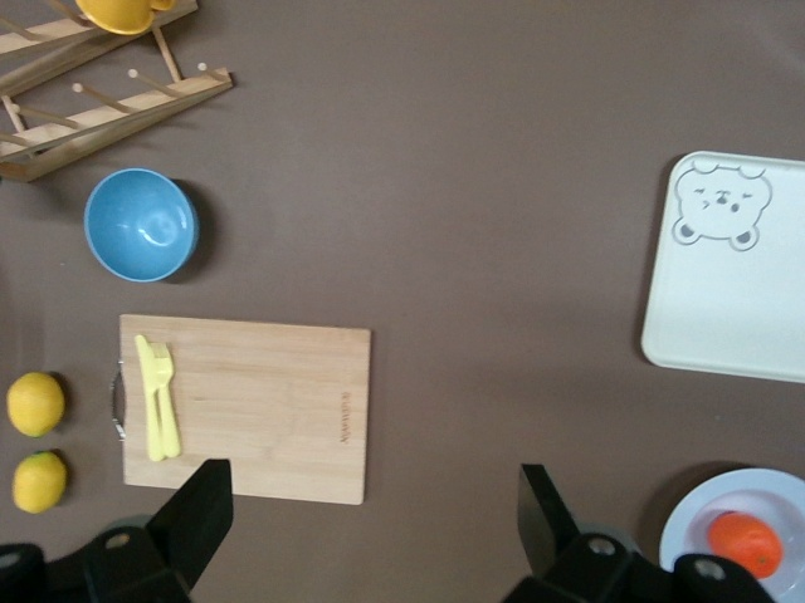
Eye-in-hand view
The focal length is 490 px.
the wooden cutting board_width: 0.327 m.
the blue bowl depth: 0.614 m.
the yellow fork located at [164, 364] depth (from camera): 0.636 m.
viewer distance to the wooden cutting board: 0.642 m.
